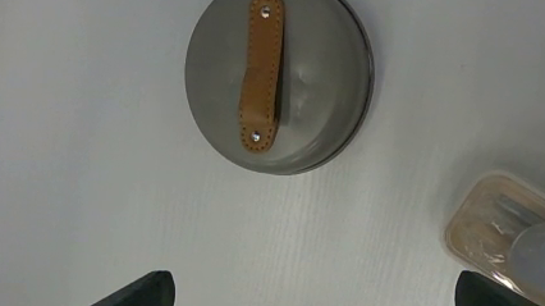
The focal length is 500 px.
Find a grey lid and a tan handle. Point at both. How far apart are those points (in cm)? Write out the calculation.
Grey lid: pixel (326, 83), depth ~ 25.6 cm
Tan handle: pixel (266, 12), depth ~ 25.8 cm
Difference in the image plane ~ 4.9 cm
Depth difference = 25.8 - 25.6 = 0.2 cm
Distance = sqrt(difference in the image plane**2 + depth difference**2) = sqrt(4.9**2 + 0.2**2) = 4.9 cm
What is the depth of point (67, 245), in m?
0.372
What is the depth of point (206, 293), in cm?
33.5
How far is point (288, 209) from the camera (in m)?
0.302
